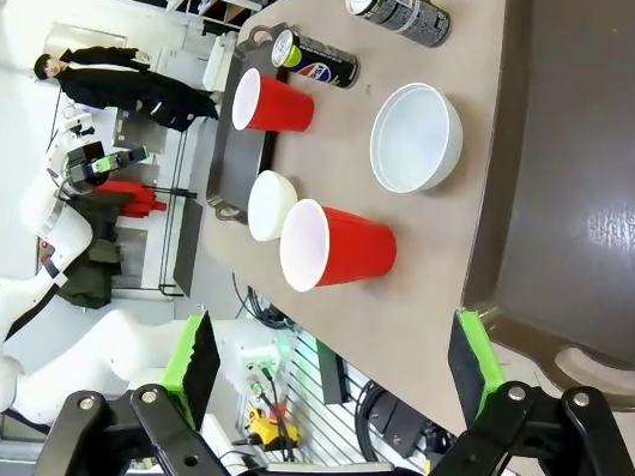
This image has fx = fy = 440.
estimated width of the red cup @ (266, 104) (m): 0.078
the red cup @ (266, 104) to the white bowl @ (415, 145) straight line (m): 0.244
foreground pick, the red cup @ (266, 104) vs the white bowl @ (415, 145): white bowl
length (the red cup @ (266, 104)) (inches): 4.8
